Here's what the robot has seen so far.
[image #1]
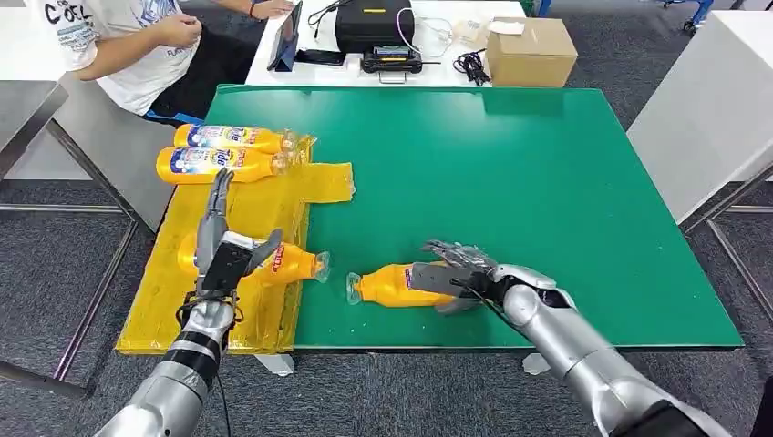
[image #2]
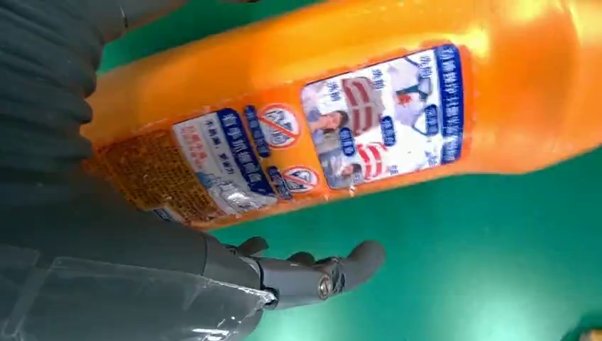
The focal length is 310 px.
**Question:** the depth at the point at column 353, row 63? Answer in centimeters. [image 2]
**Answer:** 11.8 cm

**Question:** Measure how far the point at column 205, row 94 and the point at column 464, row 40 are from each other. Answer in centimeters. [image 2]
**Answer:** 10.3 cm

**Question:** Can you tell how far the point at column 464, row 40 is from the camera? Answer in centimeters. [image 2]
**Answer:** 11.3 cm

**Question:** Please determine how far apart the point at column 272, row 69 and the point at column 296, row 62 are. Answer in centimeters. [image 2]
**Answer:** 1.0 cm

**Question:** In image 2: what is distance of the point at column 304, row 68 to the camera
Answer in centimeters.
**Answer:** 12.0 cm

